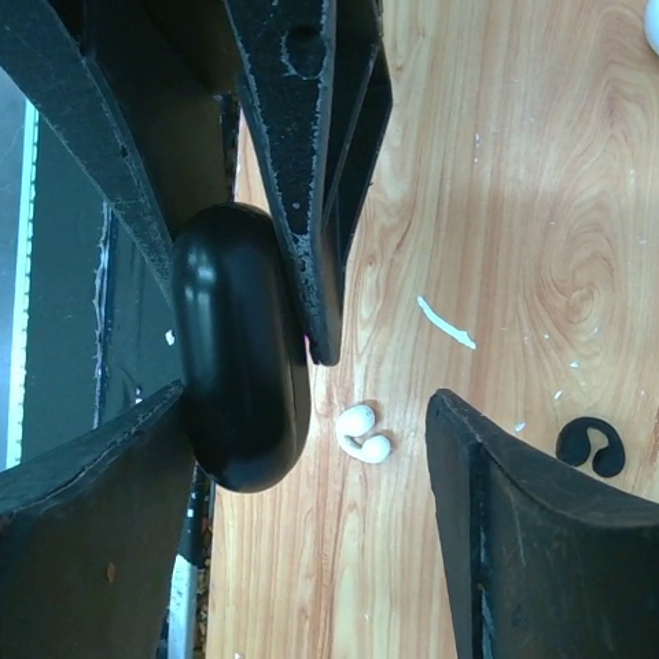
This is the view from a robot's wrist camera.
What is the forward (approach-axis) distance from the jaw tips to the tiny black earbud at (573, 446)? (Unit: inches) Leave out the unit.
1.3
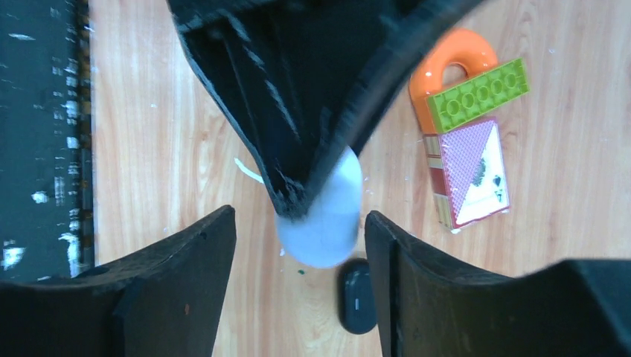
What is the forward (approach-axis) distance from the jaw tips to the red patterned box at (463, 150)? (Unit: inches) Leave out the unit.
4.6
